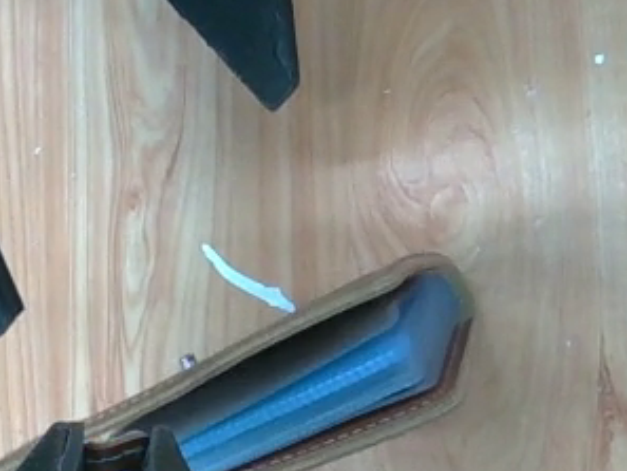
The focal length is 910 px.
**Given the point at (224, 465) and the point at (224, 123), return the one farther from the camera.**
The point at (224, 123)

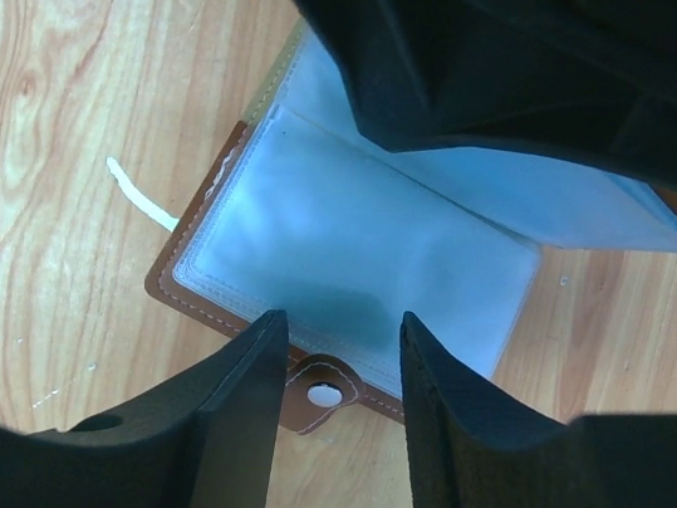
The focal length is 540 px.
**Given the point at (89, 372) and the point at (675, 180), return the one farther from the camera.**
The point at (89, 372)

